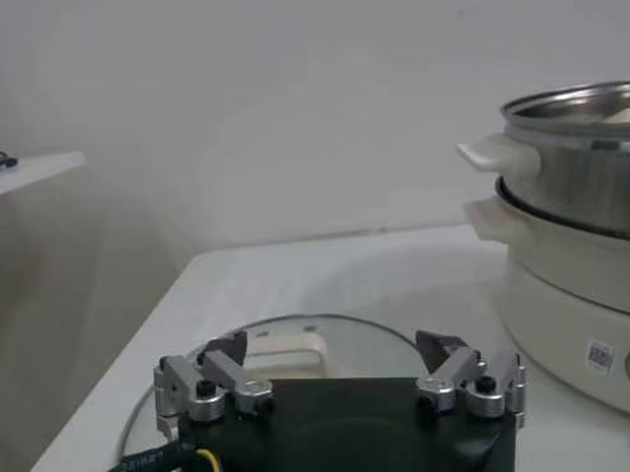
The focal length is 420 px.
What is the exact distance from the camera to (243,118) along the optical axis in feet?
2.215

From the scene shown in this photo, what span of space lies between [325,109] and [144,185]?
33.5 centimetres

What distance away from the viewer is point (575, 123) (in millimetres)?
280

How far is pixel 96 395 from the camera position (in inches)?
16.49

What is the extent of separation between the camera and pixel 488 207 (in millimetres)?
394

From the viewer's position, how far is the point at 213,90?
26.07 inches

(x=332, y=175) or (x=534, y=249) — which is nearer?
(x=534, y=249)

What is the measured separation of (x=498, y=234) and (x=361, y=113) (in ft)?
1.208

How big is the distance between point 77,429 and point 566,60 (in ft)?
2.517

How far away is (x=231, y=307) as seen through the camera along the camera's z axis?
554mm

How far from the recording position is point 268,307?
0.542 m

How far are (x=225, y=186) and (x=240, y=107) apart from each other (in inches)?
5.29

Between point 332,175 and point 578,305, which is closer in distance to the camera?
point 578,305

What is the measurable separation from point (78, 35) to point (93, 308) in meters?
0.489

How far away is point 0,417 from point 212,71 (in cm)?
90.9

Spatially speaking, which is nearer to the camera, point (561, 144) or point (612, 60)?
point (561, 144)

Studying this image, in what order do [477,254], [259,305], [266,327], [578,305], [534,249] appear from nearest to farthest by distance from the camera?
[578,305], [534,249], [266,327], [259,305], [477,254]

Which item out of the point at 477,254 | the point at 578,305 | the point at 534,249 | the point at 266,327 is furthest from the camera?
the point at 477,254

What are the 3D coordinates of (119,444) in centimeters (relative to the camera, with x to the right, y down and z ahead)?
(-16.7, 17.8, 35.5)

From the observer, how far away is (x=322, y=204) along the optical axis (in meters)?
0.720

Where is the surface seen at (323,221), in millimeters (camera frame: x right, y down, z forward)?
(15, -25, 731)

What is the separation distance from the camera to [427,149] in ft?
2.223

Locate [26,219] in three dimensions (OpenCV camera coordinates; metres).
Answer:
(-0.526, -0.029, 0.756)
